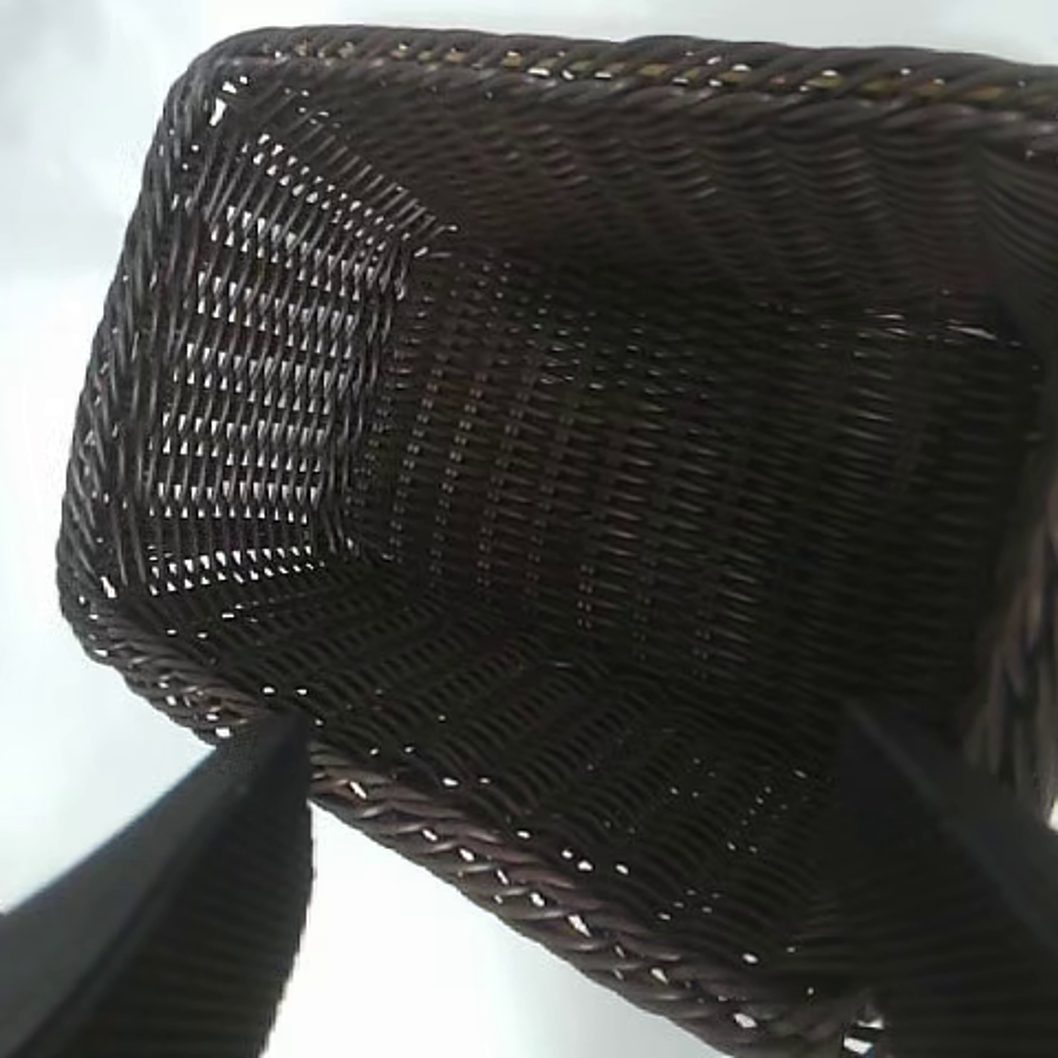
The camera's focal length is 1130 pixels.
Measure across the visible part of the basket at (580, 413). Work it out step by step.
True span ≈ 18.8 cm
Opposite edges: (483, 905), (732, 44)
Apparent span = √((732 − 483)² + (905 − 44)²) = 896 px
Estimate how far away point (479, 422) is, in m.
0.39
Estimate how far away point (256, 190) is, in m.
0.36
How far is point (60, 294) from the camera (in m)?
0.54
